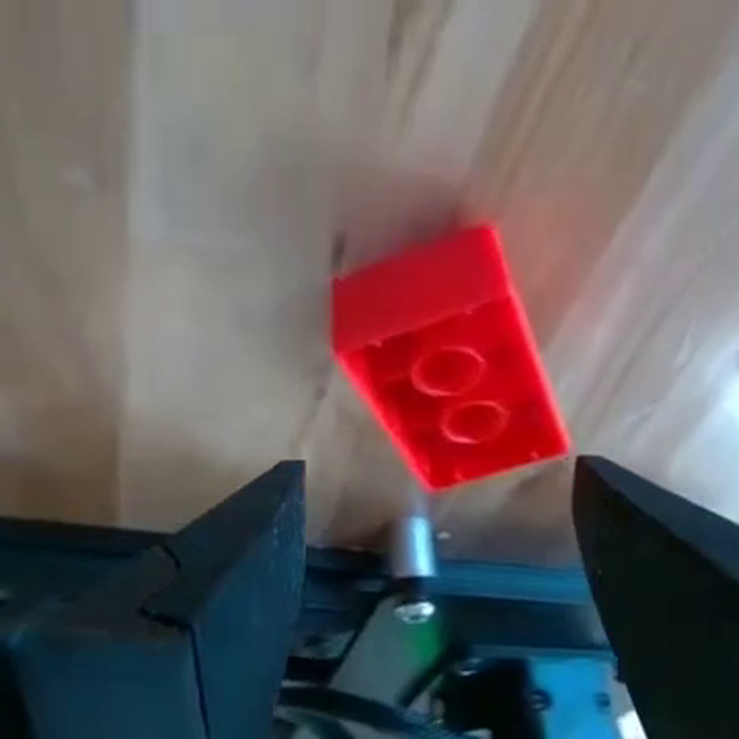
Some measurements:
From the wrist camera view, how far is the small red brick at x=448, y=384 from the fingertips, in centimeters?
2.1 cm.

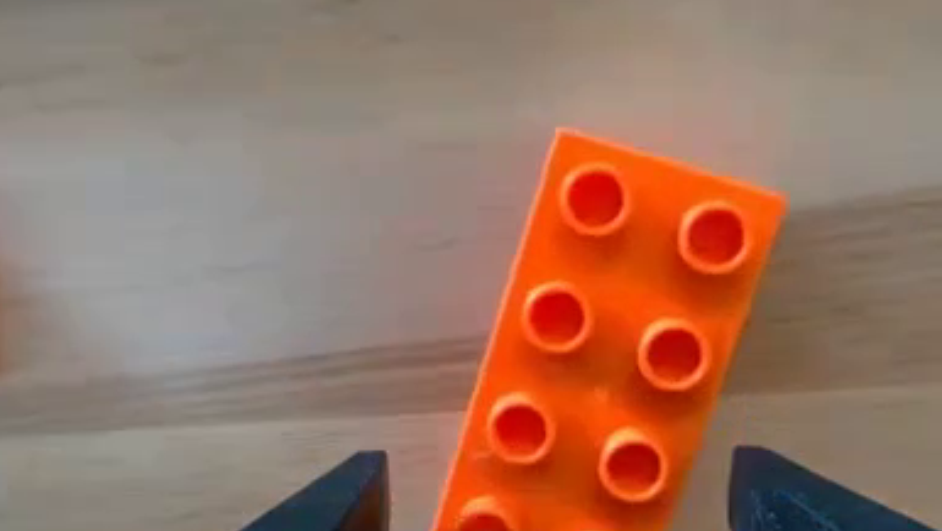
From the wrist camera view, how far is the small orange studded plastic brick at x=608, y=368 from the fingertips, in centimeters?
1.6 cm.

